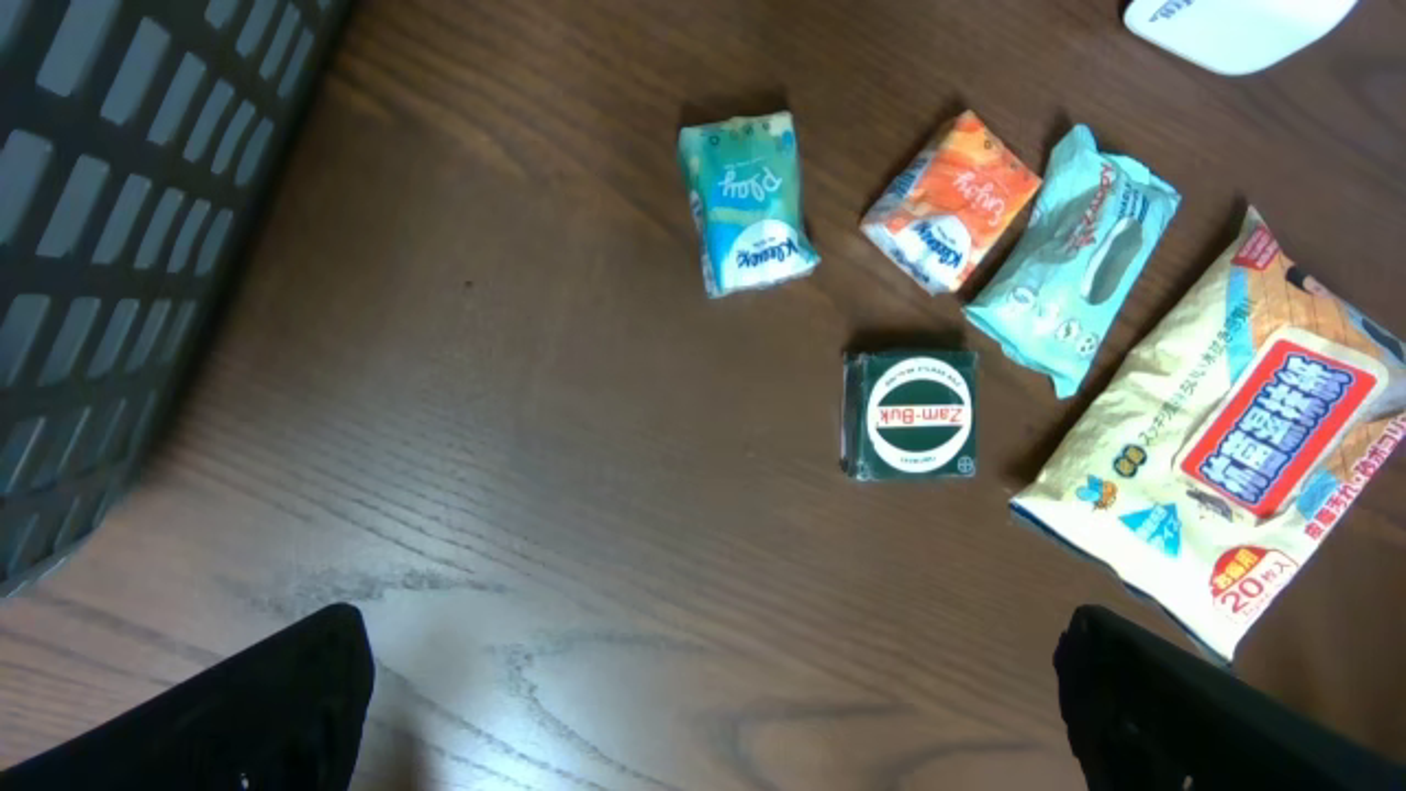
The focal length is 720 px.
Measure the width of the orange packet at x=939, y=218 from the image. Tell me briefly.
Best guess: 75 millimeters.
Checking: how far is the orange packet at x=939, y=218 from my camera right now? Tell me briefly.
It's roughly 331 millimeters from the lens.
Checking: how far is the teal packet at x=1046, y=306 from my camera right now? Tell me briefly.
Somewhere near 341 millimeters.
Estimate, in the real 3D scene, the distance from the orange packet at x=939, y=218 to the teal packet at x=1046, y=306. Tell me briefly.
Somewhere around 69 millimeters.
